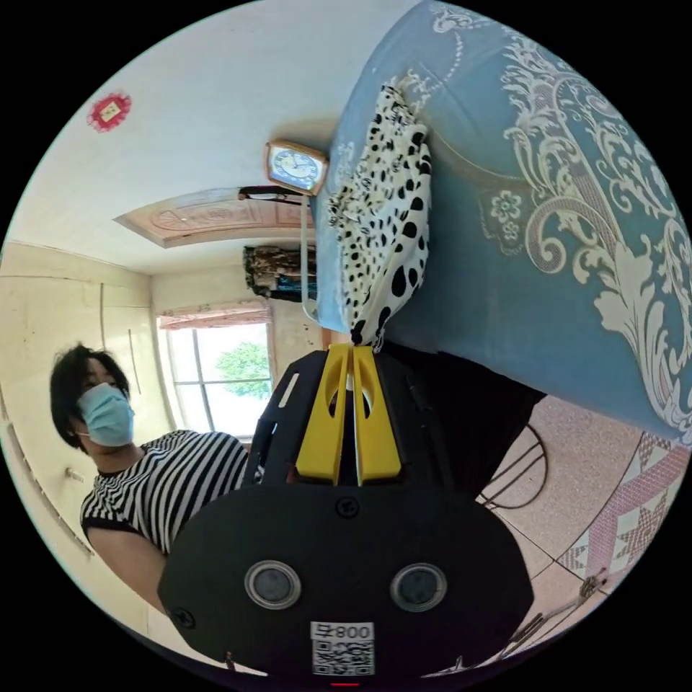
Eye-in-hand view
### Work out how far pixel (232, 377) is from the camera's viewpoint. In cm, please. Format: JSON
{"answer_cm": 373.6}

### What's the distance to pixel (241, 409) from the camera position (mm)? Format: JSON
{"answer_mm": 3907}

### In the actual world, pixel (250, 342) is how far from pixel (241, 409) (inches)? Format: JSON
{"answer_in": 58.7}

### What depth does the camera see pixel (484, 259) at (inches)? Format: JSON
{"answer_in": 7.6}

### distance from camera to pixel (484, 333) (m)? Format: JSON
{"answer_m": 0.205}

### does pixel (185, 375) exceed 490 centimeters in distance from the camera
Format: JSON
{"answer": false}

